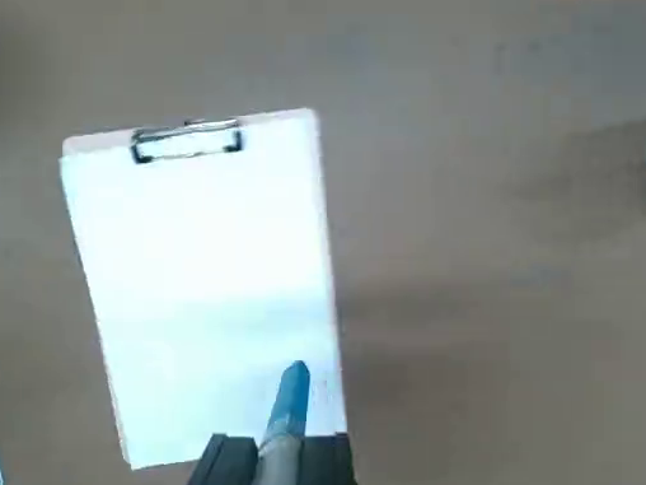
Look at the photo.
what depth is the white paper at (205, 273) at 44.0cm.
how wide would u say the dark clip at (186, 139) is 2.5cm.
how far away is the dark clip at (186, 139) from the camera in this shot 41.4cm.
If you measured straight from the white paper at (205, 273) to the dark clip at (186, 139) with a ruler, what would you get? 11.5cm.
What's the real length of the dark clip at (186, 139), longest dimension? 9.7cm.
